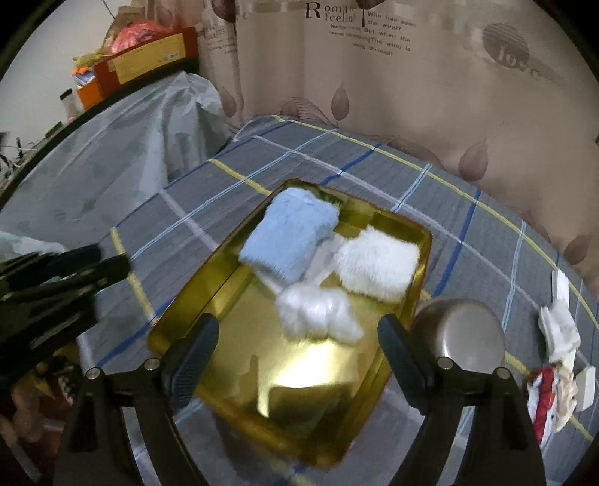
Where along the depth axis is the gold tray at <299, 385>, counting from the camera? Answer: 17.5 cm
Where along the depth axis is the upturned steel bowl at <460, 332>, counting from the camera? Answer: 15.2 cm
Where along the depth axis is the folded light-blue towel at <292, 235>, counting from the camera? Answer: 21.5 cm
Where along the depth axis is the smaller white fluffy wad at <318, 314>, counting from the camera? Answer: 17.5 cm
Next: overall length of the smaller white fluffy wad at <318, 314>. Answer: 6.4 cm
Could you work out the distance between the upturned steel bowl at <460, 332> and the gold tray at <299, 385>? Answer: 14.6 cm
